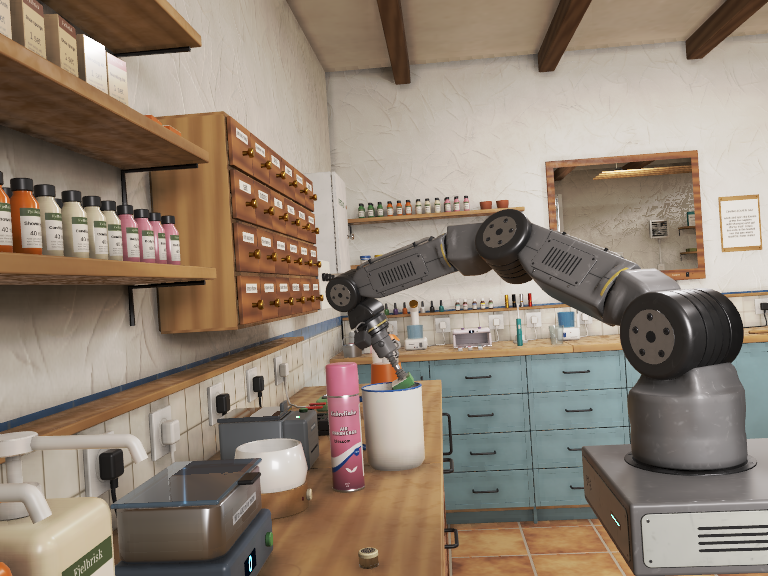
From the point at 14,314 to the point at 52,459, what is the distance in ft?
0.699

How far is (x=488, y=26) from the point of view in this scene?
3613 millimetres

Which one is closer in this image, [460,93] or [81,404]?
[81,404]

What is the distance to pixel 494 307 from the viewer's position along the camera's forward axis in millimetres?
4125

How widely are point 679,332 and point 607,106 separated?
3.480 meters

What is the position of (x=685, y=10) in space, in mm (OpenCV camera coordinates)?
(1495, -1376, 3565)

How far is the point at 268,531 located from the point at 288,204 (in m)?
1.216

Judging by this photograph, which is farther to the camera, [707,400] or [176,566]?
[707,400]

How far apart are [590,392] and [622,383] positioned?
0.527 ft

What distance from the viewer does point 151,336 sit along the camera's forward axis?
1.459 m

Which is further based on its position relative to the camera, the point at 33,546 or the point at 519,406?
the point at 519,406

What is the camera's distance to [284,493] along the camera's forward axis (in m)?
1.101

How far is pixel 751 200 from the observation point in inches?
157.74

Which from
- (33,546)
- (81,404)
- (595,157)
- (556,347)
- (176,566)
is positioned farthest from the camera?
(595,157)

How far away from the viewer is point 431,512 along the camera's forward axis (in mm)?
1080

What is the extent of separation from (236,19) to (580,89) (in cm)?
241.5

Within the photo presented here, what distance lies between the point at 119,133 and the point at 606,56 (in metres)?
3.586

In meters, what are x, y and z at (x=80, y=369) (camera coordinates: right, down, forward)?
(-0.493, 0.132, 1.167)

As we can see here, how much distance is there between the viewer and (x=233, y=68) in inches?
86.97

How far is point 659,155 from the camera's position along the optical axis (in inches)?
158.70

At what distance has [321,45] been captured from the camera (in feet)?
12.253

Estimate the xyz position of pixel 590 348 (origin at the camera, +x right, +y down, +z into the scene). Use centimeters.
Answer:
(101.3, 29.7, 352.4)

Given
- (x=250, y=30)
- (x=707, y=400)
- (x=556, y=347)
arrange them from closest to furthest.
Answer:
1. (x=707, y=400)
2. (x=250, y=30)
3. (x=556, y=347)
